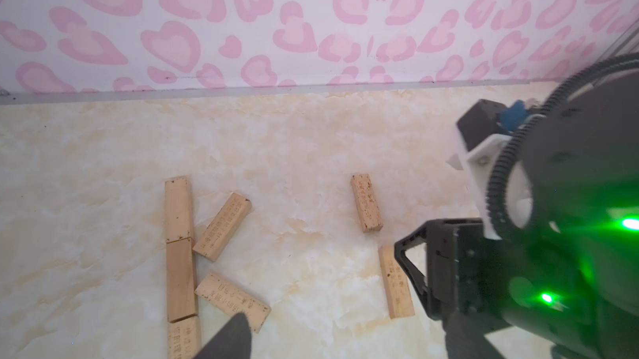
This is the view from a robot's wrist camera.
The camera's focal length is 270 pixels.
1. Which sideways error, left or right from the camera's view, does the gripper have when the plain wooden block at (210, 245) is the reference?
right
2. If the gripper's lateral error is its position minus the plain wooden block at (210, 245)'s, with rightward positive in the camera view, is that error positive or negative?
positive
